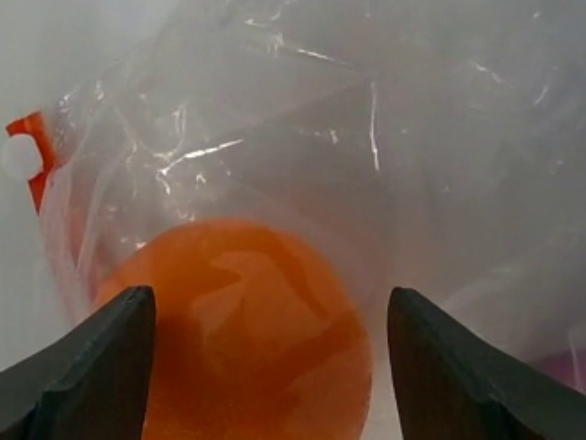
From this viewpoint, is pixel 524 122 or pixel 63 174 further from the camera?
pixel 63 174

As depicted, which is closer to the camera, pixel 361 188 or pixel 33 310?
pixel 361 188

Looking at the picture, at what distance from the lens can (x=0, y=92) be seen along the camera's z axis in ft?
0.81

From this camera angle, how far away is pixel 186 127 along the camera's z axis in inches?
8.61

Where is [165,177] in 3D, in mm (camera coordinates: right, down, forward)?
(-41, -14, 224)

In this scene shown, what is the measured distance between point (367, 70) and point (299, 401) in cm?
9.0

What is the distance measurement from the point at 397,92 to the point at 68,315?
0.14 m

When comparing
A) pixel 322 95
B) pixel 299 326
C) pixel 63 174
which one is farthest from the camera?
pixel 63 174

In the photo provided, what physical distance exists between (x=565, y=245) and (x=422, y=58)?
0.06 meters

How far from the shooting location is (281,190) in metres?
0.21

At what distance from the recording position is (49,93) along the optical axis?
238mm

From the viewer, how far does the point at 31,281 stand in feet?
0.85

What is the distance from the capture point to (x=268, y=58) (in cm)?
20.3

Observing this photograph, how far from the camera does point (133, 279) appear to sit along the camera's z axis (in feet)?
0.56

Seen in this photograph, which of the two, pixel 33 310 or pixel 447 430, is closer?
pixel 447 430

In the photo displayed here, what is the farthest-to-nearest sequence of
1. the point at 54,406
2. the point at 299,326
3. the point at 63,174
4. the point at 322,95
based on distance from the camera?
the point at 63,174 → the point at 322,95 → the point at 299,326 → the point at 54,406

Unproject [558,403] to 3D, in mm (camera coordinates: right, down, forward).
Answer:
(32, 22, 85)

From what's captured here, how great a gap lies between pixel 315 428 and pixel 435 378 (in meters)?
0.06

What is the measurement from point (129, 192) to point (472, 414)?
0.545 feet

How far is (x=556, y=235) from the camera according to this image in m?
0.18

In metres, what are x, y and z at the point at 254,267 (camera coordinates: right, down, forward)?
(-0.009, 0.011, 0.163)

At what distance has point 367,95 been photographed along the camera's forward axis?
0.19m

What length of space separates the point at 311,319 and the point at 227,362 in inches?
0.84
